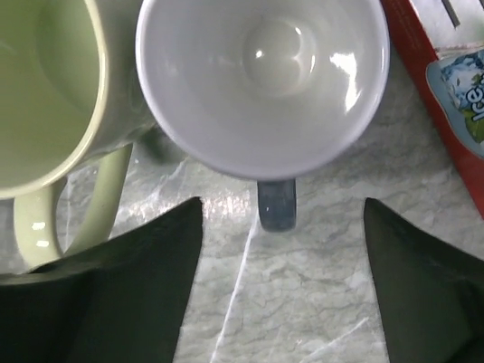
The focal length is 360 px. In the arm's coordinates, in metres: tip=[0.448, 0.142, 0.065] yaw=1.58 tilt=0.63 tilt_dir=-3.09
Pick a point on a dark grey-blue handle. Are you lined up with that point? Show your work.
Dark grey-blue handle: at (277, 204)
Spot straight below the gripper: (282, 206)
Offset right in the picture ≈ 0.000 m
Offset up in the picture ≈ 0.009 m
Picture right, in the arm's axes = (cos(yaw), sin(yaw)) = (cos(1.58), sin(1.58)) = (-0.009, 1.000)
Picture up, in the arm's axes = (-sin(yaw), cos(yaw)) = (-1.000, -0.009)
Move = offset right × picture right + offset up × picture up = 0.000 × (-0.009, 1.000) + 0.009 × (-1.000, -0.009) = (-0.009, 0.000) m
Goal = tip + move = (0.448, 0.142) + (-0.009, 0.000) = (0.439, 0.142) m
Length of the move = √((-0.009)² + 0.000²) = 0.009 m
Lined up (within 0.02 m)? 0.009 < 0.02, so yes
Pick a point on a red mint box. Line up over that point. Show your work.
Red mint box: at (451, 83)
Spot straight below the gripper: (282, 206)
Offset right in the picture ≈ 0.069 m
Offset up in the picture ≈ 0.050 m
Picture right, in the arm's axes = (cos(yaw), sin(yaw)) = (cos(1.58), sin(1.58)) = (-0.009, 1.000)
Picture up, in the arm's axes = (-sin(yaw), cos(yaw)) = (-1.000, -0.009)
Move = offset right × picture right + offset up × picture up = 0.069 × (-0.009, 1.000) + 0.050 × (-1.000, -0.009) = (-0.051, 0.069) m
Goal = tip + move = (0.448, 0.142) + (-0.051, 0.069) = (0.397, 0.211) m
Length of the move = √((-0.051)² + 0.069²) = 0.086 m
Lined up before moving (within 0.02 m)? 0.086 ≥ 0.02, so no
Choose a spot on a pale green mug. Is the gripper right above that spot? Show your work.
Pale green mug: at (53, 66)
Spot straight below the gripper: (282, 206)
Offset right in the picture ≈ -0.116 m
Offset up in the picture ≈ 0.058 m
Picture right, in the arm's axes = (cos(yaw), sin(yaw)) = (cos(1.58), sin(1.58)) = (-0.009, 1.000)
Picture up, in the arm's axes = (-sin(yaw), cos(yaw)) = (-1.000, -0.009)
Move = offset right × picture right + offset up × picture up = -0.116 × (-0.009, 1.000) + 0.058 × (-1.000, -0.009) = (-0.057, -0.117) m
Goal = tip + move = (0.448, 0.142) + (-0.057, -0.117) = (0.391, 0.025) m
Length of the move = √((-0.057)² + (-0.117)²) = 0.130 m
Lined up (within 0.02 m)? 0.130 ≥ 0.02, so no
